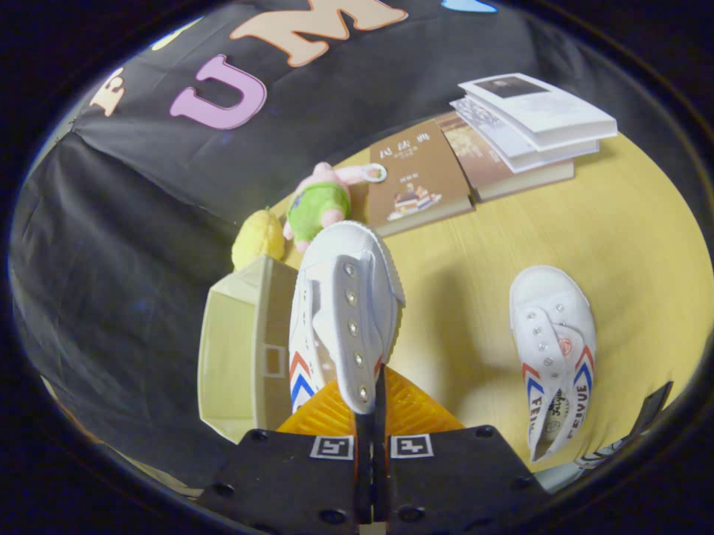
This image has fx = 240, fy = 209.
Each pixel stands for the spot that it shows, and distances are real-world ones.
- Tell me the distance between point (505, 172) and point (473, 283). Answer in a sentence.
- The vector from point (505, 172) to point (473, 283) has a length of 186 millimetres.
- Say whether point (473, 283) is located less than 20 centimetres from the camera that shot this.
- No
